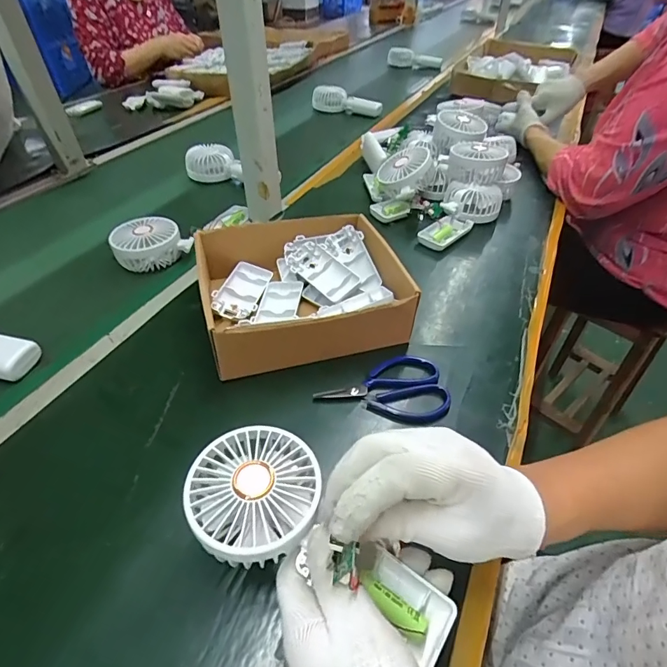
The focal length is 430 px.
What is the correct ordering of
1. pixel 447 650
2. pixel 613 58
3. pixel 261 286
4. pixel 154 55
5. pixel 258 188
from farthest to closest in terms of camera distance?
1. pixel 154 55
2. pixel 613 58
3. pixel 258 188
4. pixel 261 286
5. pixel 447 650

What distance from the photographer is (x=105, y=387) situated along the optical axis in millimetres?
419

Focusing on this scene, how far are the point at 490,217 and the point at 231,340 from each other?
18.49 inches

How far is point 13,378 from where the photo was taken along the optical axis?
430mm

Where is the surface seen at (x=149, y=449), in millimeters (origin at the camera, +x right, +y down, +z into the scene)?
(-159, 100, 373)

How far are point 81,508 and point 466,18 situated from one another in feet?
8.521

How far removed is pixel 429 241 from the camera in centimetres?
61.1

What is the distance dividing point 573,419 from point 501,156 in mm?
774

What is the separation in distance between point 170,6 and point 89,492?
1.569m

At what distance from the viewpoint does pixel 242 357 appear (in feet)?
1.329

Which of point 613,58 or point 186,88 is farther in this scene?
point 186,88

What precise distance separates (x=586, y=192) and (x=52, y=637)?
0.823 metres

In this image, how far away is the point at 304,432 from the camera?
1.265 feet

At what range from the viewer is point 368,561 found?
10.82 inches

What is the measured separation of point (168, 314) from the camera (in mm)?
479

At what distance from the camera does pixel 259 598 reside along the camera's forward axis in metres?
0.296

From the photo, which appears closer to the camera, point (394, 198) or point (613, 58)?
point (394, 198)

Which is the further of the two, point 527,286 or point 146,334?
point 527,286

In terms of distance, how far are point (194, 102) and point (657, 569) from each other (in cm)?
120.2

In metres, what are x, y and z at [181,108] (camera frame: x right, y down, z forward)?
(-0.376, -0.555, 1.064)

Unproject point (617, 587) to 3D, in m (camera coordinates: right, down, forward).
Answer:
(0.192, 0.171, 0.291)

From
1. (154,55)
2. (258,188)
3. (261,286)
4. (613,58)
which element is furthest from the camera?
(154,55)

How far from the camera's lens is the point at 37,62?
680 mm
